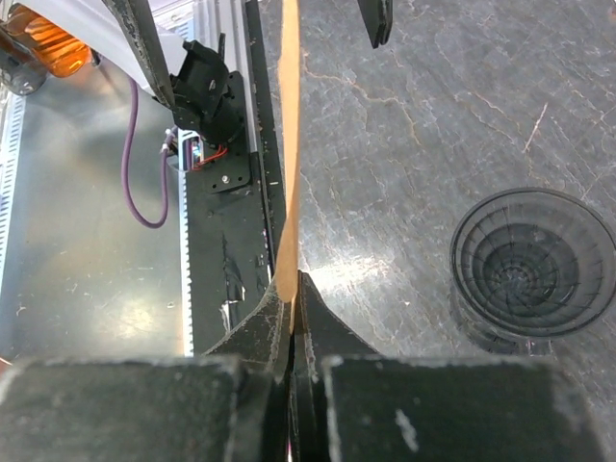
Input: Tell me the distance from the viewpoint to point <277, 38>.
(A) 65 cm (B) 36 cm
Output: A
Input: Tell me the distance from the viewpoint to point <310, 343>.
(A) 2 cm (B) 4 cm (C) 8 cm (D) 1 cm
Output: C
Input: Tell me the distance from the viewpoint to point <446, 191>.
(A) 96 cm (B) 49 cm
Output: B
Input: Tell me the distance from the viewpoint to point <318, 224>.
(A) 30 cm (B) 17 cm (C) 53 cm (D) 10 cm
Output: C
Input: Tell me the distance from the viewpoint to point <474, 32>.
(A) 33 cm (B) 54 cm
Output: B
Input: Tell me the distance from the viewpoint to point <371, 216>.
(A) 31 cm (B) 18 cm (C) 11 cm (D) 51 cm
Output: D
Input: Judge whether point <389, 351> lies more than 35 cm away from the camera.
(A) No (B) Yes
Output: B
